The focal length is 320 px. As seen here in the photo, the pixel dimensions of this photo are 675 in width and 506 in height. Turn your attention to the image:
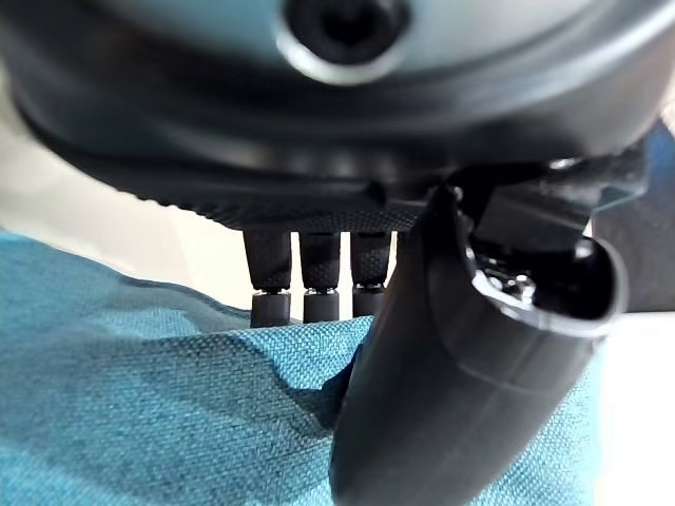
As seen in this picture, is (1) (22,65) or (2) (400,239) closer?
(1) (22,65)

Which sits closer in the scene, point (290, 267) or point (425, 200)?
point (425, 200)

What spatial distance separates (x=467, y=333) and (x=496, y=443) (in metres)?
0.03

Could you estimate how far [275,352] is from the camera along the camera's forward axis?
8.9cm

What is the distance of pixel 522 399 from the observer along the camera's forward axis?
0.06 metres

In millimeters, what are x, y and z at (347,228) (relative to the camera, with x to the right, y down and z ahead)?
(-1, -10, 89)

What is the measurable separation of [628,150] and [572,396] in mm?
82

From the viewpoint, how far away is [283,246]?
123 millimetres

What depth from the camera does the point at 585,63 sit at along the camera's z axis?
0.04 m

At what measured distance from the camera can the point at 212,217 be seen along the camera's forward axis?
81mm

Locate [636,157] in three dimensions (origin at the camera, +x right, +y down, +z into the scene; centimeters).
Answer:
(5.4, -2.1, 6.1)

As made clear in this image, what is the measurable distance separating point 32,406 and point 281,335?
8.1cm

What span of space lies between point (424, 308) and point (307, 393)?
0.141ft

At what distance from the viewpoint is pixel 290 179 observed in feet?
0.21

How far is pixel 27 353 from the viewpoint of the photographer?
105 millimetres

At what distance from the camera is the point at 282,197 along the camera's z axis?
0.07m

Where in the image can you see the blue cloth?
(159,400)

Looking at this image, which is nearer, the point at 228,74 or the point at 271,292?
the point at 228,74
